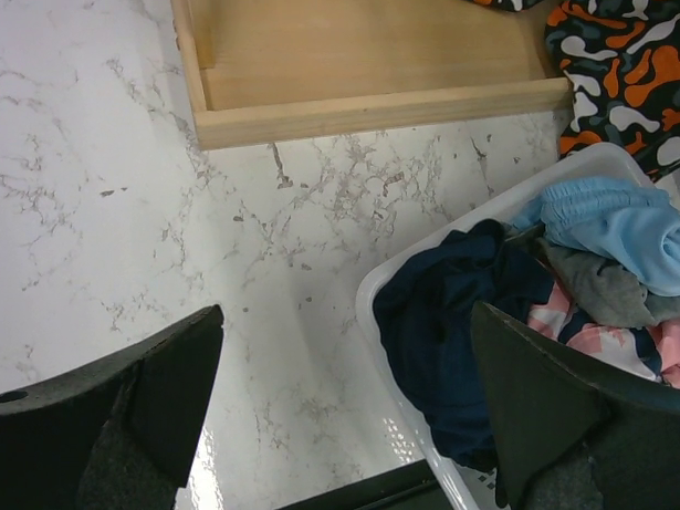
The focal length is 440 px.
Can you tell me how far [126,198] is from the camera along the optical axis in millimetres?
432

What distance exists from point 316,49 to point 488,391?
0.480 m

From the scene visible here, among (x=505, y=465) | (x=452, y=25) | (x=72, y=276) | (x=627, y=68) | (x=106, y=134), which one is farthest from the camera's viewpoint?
(x=452, y=25)

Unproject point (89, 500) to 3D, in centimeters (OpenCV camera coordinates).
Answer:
(-4.4, 4.3, 7.6)

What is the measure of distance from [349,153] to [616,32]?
35.2cm

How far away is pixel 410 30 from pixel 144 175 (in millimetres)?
368

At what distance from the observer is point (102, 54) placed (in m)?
0.462

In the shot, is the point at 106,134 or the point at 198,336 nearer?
the point at 198,336

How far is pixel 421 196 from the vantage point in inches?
19.70

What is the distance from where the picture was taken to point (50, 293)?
398 mm

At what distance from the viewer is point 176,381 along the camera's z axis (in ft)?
0.364

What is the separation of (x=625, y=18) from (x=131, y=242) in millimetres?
591

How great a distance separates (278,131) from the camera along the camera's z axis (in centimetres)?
45.6

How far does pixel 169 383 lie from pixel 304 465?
34.5 centimetres

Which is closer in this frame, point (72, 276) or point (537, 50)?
point (72, 276)

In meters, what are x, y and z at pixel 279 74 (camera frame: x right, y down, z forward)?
(-0.069, -0.204, 0.492)

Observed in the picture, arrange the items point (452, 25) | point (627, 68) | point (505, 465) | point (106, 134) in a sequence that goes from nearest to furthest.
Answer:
point (505, 465) < point (106, 134) < point (627, 68) < point (452, 25)

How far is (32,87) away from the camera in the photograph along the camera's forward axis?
0.439 metres

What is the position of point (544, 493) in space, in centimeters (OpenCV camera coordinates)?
(4.5, 5.2, 9.2)

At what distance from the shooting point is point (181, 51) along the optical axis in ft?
1.393

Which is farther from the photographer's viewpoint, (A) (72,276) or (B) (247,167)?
(B) (247,167)

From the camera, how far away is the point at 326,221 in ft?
1.540

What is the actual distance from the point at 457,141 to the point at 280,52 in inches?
9.19
